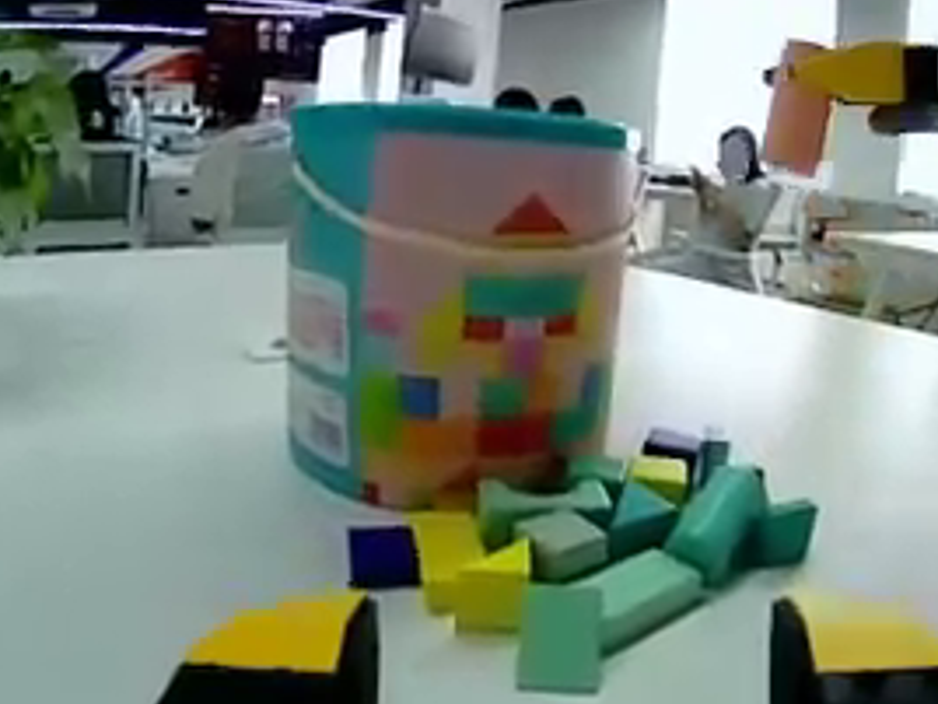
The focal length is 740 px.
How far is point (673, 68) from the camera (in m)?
5.848
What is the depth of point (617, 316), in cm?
40.0
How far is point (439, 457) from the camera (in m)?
0.355
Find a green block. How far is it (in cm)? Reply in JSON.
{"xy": [642, 520], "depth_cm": 31.7}
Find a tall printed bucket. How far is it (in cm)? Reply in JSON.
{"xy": [456, 236], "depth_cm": 33.4}
